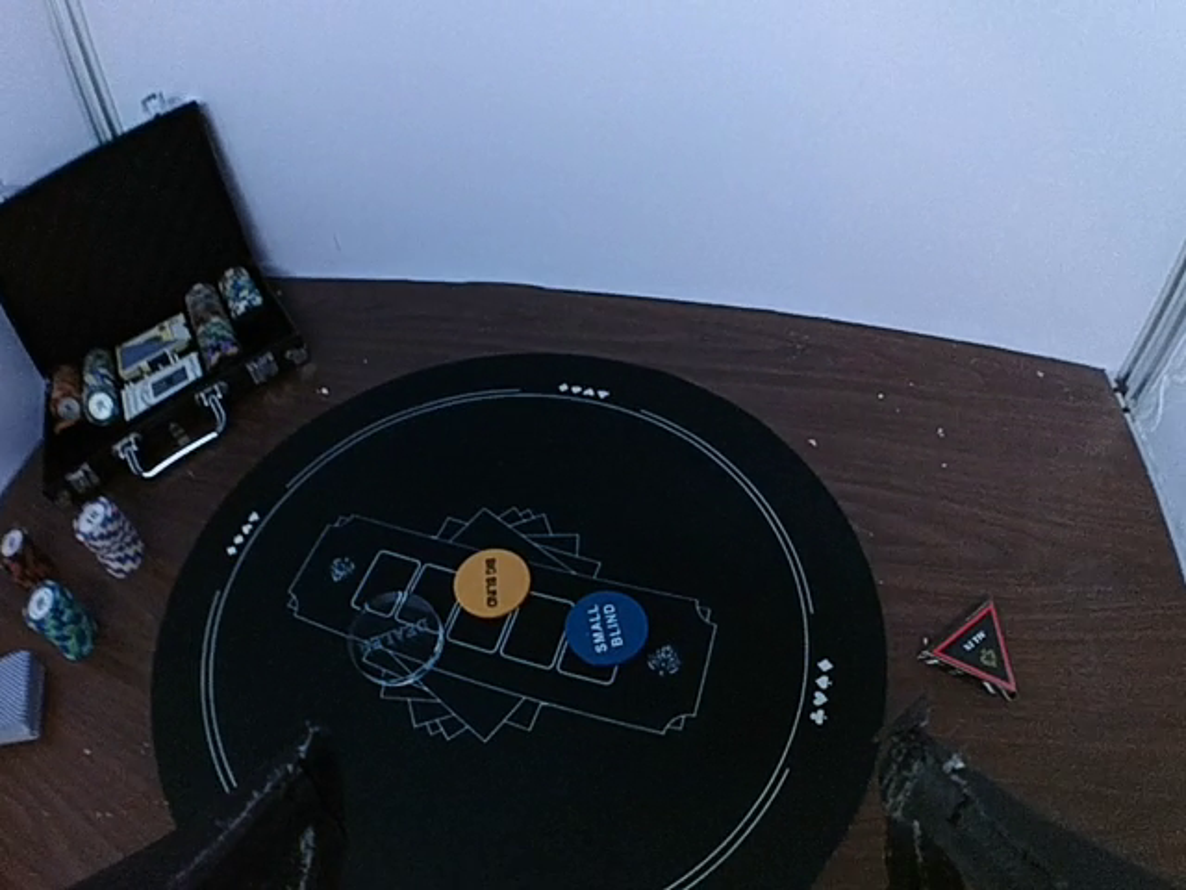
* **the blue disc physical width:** 2 in
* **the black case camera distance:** 20 in
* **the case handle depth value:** 19 in
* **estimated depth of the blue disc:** 14 in
